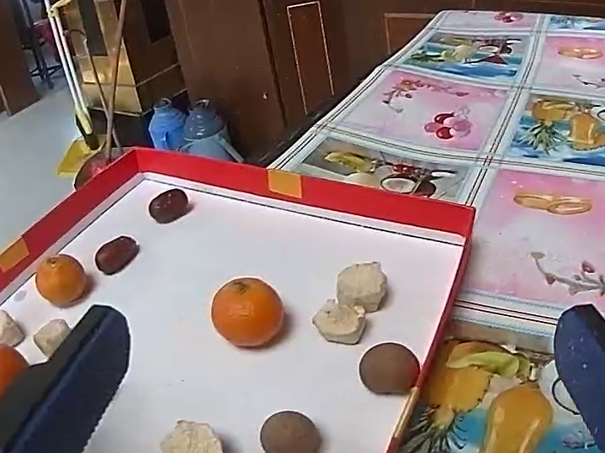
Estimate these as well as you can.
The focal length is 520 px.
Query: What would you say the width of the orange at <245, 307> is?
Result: 3.5 centimetres.
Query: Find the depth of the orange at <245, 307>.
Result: 23.2 centimetres.
